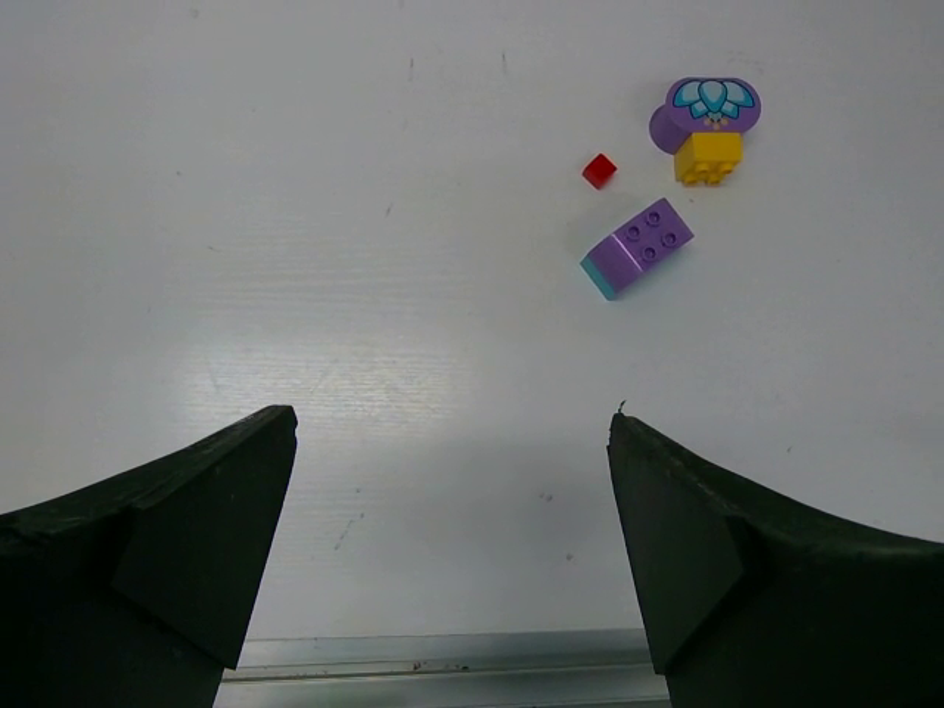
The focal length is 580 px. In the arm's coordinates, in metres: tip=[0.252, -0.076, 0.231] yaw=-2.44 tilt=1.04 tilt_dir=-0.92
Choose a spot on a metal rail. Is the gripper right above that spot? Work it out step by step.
Metal rail: pixel (444, 649)
Spot straight below the gripper: (439, 439)
Gap right in the picture ≈ 0.005 m
Gap up in the picture ≈ -0.129 m
Picture right, in the arm's axes = (cos(yaw), sin(yaw)) = (cos(-2.44), sin(-2.44)) = (-0.764, -0.645)
Picture up, in the arm's axes = (-sin(yaw), cos(yaw)) = (0.645, -0.764)
Move = gap right × picture right + gap up × picture up = 0.005 × (-0.764, -0.645) + (-0.129) × (0.645, -0.764) = (-0.087, 0.095) m
Goal = tip + move = (0.252, -0.076) + (-0.087, 0.095) = (0.165, 0.019) m
Length of the move = √((-0.087)² + 0.095²) = 0.129 m
Lined up (within 0.02 m)? 0.129 ≥ 0.02, so no
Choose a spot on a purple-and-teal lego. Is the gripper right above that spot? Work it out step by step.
Purple-and-teal lego: pixel (637, 248)
Spot straight below the gripper: (439, 439)
Gap right in the picture ≈ 0.118 m
Gap up in the picture ≈ 0.113 m
Picture right, in the arm's axes = (cos(yaw), sin(yaw)) = (cos(-2.44), sin(-2.44)) = (-0.764, -0.645)
Picture up, in the arm's axes = (-sin(yaw), cos(yaw)) = (0.645, -0.764)
Move = gap right × picture right + gap up × picture up = 0.118 × (-0.764, -0.645) + 0.113 × (0.645, -0.764) = (-0.017, -0.162) m
Goal = tip + move = (0.252, -0.076) + (-0.017, -0.162) = (0.235, -0.238) m
Length of the move = √((-0.017)² + (-0.162)²) = 0.163 m
Lined up (within 0.02 m)? 0.163 ≥ 0.02, so no
